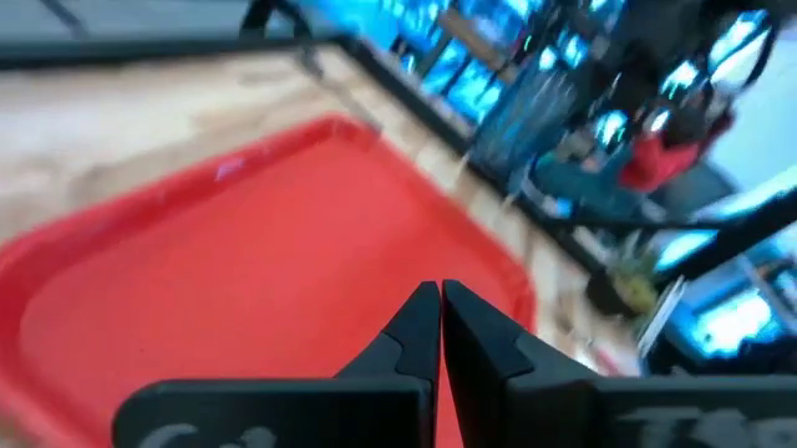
Prompt: Identify whether the tray seen at (237, 274) is left or right of the gripper in the image.
Response: left

Prompt: In the direction the gripper is pointing, how far off is the tray seen at (237, 274), in centimetres?
Response: 17.9 centimeters

